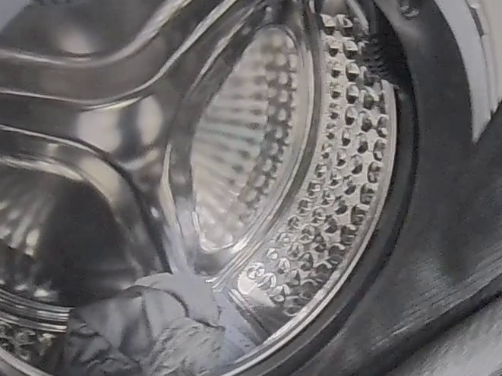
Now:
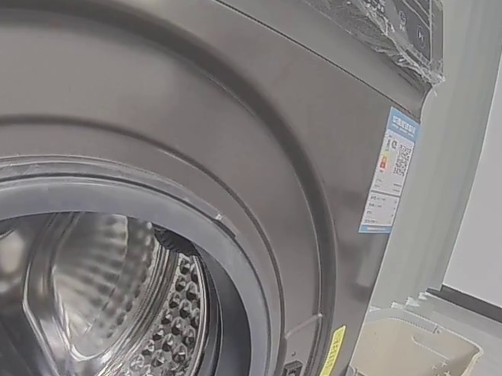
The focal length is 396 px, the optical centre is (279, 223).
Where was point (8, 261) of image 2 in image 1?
[147, 134]
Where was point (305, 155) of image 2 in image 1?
out of view
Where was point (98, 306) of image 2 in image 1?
[232, 187]
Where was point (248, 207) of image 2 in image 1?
[478, 18]
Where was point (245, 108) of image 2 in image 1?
out of view
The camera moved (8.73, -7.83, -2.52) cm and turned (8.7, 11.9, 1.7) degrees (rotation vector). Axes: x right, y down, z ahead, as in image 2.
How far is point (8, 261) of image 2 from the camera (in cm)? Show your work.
In image 1: (147, 134)
Lens distortion: too large to triangulate
Depth ≈ 41.2 cm
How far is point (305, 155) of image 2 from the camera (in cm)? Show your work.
In image 1: out of view, so can't triangulate
Depth ≈ 27.3 cm
